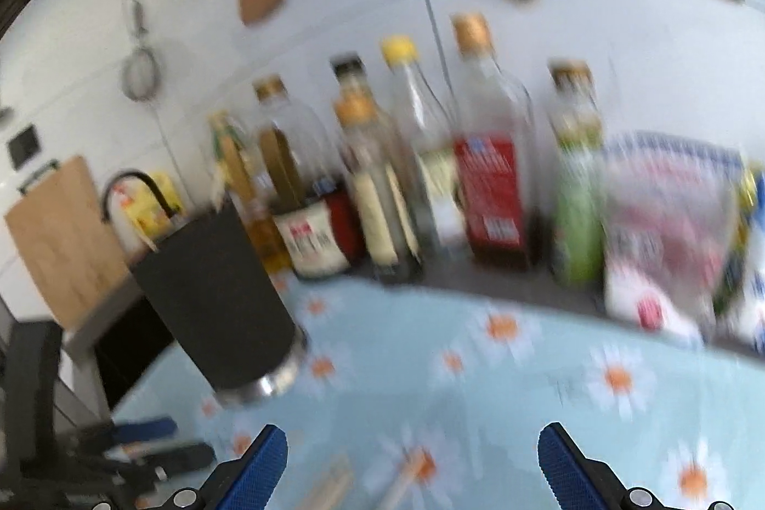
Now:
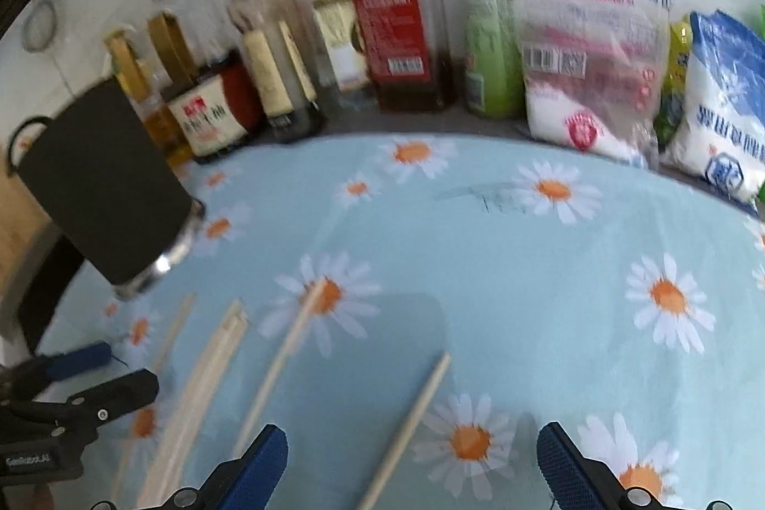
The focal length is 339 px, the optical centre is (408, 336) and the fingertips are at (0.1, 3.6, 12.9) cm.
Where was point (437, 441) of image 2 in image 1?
out of view
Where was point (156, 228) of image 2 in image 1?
[261, 350]
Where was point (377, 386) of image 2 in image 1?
out of view
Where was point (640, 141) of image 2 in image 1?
[699, 318]
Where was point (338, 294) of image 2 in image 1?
[433, 467]
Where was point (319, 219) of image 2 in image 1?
[418, 385]
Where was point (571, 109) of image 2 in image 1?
[643, 291]
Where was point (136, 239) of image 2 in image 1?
[242, 355]
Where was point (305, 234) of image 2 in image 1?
[405, 398]
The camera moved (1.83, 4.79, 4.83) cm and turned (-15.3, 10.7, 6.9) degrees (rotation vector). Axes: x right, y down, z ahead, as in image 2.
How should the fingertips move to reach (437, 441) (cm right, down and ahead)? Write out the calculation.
Same point in image 1: out of view, so can't triangulate
Depth ≈ 12.6 cm
Right of the camera ≈ 1.1 cm
Down from the camera ≈ 4.1 cm
Offset = (right, down, depth) - fingertips = (1.1, 4.1, 12.6) - (0.1, 3.6, 12.9) = (1.0, 0.5, -0.3) cm
Between the fingers? yes
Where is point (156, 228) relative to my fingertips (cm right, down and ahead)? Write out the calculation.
Same point in image 1: (261, 350)
Lens distortion: too large to triangulate
Depth ≈ 19.7 cm
Right of the camera ≈ -19.4 cm
Down from the camera ≈ -8.3 cm
Offset = (right, down, depth) - fingertips = (-19.4, -8.3, 19.7) - (0.1, 3.6, 12.9) = (-19.5, -11.9, 6.8) cm
Between the fingers? no
